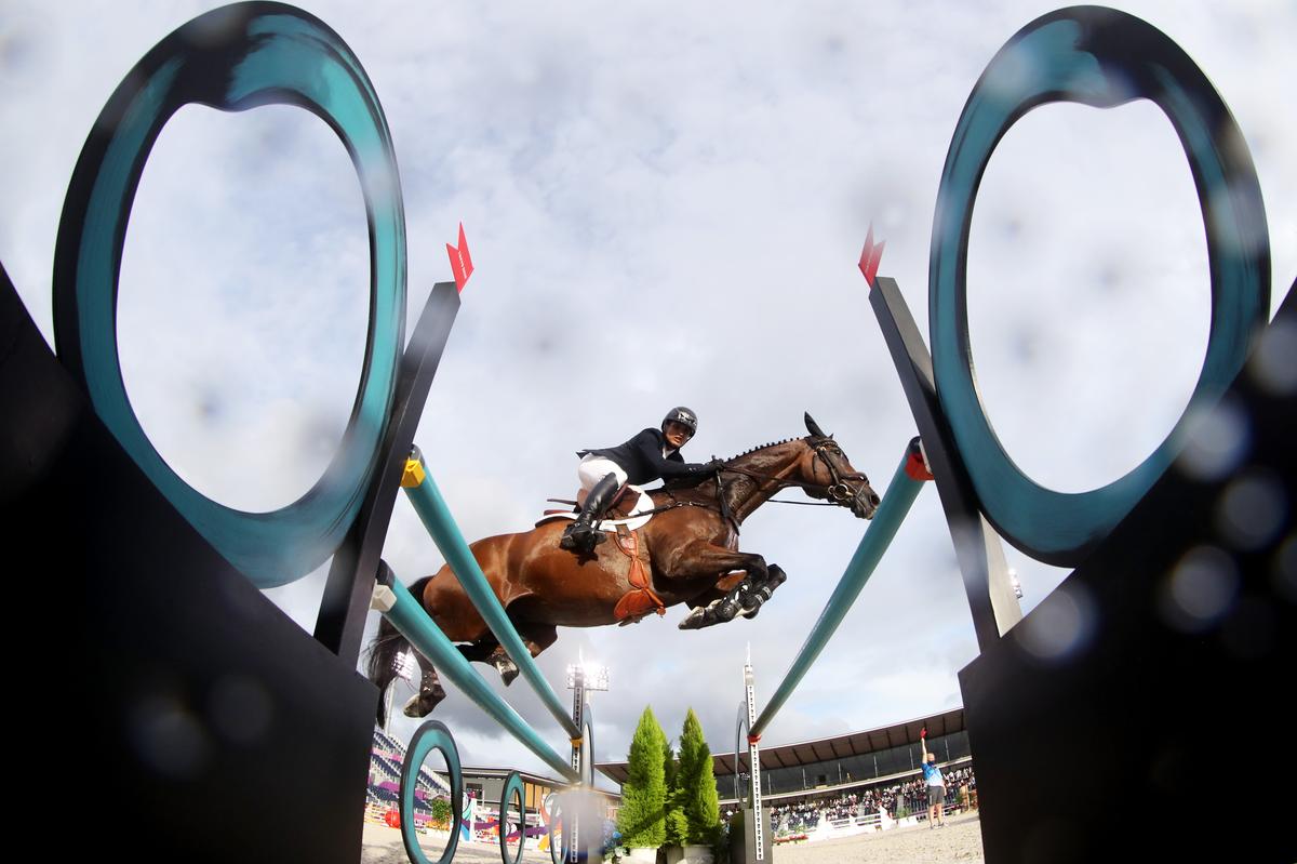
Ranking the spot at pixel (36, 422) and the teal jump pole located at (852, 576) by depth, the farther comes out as the teal jump pole located at (852, 576).
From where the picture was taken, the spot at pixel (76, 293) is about 210 cm away.
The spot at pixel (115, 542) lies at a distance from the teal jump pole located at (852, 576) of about 290 cm.
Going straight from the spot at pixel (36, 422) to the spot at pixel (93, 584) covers 30 cm.
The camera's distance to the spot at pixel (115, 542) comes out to 188 cm.
